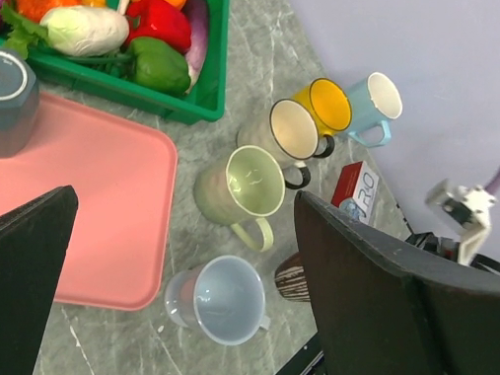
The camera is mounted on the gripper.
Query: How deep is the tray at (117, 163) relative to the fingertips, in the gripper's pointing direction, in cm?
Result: Roughly 20.8 centimetres.
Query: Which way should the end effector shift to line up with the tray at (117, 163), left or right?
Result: left
